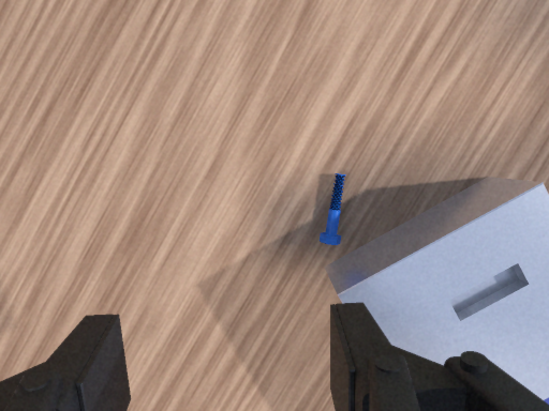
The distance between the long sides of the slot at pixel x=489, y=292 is 0.3 inches.
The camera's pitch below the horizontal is 84°.
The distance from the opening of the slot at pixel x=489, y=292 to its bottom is 0.3 inches.
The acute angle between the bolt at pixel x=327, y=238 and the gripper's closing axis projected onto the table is 79°.
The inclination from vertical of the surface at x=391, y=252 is 0°.
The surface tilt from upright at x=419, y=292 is 90°.
